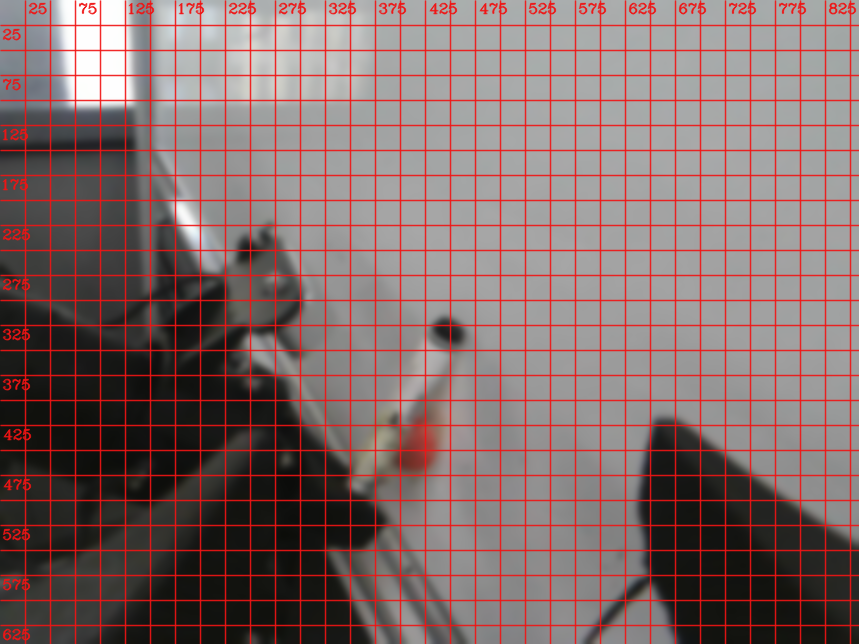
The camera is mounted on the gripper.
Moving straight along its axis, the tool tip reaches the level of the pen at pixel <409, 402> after 18.9cm.
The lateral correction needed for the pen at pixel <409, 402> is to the left.
